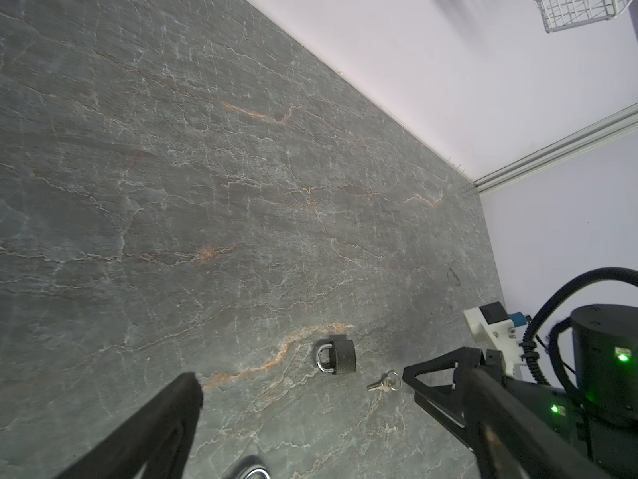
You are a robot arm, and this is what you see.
Question: is pixel 202,375 more distant from the lens than pixel 327,60
(Y/N)
Answer: N.

Question: In this picture, how far from the camera is pixel 9,410? No need to be exact. Use a full sentence.
Answer: The estimated depth of pixel 9,410 from the camera is 158 millimetres.

Question: Estimate depth: pixel 115,280. No need to be exact. Use a full sentence.
Answer: Pixel 115,280 lies at roughly 204 millimetres from the camera.

Question: Depth check: is pixel 131,54 in front of pixel 386,82 from the camera's point of view? (Y/N)
Answer: Y.

Question: Give an estimate of the distance between pixel 202,375 and pixel 9,410. No need to be exact. Use a full sentence.
Answer: The direct distance between pixel 202,375 and pixel 9,410 works out to 104 millimetres.

Question: How much distance separates the camera from pixel 332,356? No need to be exact. Use a full sentence.
Answer: The camera sees pixel 332,356 at a depth of 291 millimetres.

